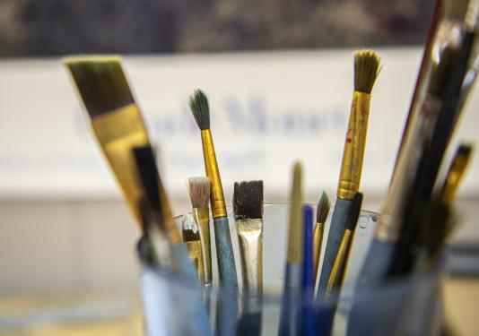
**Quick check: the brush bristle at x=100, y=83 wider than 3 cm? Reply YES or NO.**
NO

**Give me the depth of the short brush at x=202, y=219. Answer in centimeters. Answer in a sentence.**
The short brush at x=202, y=219 is at a depth of 32 cm.

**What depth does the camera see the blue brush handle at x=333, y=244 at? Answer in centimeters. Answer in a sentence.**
Measured from the camera, the blue brush handle at x=333, y=244 is 32 cm away.

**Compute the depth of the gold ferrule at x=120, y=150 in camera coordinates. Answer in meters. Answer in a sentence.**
The distance from the camera to the gold ferrule at x=120, y=150 is 0.28 m.

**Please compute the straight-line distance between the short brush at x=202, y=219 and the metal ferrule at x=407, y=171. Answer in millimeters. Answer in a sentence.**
A string stretched from the short brush at x=202, y=219 to the metal ferrule at x=407, y=171 would measure 82 mm.

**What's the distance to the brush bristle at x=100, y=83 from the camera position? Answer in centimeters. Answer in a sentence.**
The range from the camera to the brush bristle at x=100, y=83 is 28 cm.

